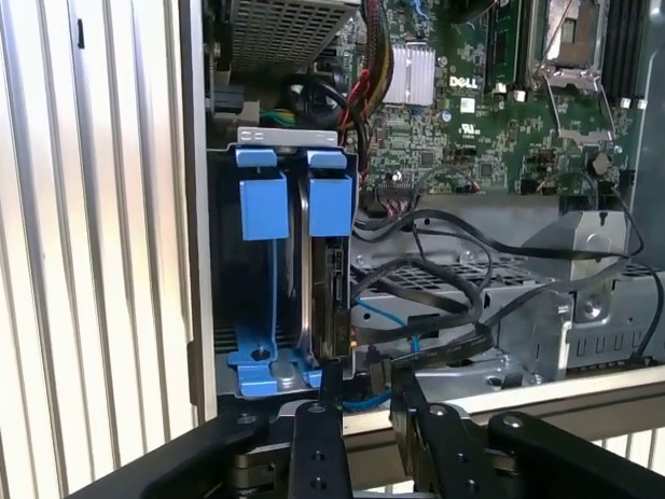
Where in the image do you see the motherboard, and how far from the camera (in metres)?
(474, 84), 0.352 metres

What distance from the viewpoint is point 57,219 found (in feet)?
1.010

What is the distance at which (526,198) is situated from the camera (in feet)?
1.305

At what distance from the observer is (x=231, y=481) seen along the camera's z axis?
10.5 cm

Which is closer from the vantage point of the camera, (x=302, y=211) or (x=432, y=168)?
(x=302, y=211)

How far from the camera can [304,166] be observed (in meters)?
0.201

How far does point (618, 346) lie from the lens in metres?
0.336

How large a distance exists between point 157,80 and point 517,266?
0.316m

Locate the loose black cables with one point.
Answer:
(443, 296)

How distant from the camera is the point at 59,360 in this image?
0.321 m

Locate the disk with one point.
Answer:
[331, 276]

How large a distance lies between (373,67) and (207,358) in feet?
0.633

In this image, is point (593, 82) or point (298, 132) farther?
point (593, 82)

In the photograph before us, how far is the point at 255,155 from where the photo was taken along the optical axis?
17.8 centimetres

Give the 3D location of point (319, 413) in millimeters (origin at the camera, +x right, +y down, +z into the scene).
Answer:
(-3, 44, 113)

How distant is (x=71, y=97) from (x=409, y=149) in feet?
0.825

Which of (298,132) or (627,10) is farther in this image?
(627,10)

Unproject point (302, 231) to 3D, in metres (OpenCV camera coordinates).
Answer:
(-0.014, -0.009, 0.202)

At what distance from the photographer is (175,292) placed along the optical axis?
1.112 ft

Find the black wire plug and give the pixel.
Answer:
(372,364)

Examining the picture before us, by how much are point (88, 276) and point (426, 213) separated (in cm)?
26.7
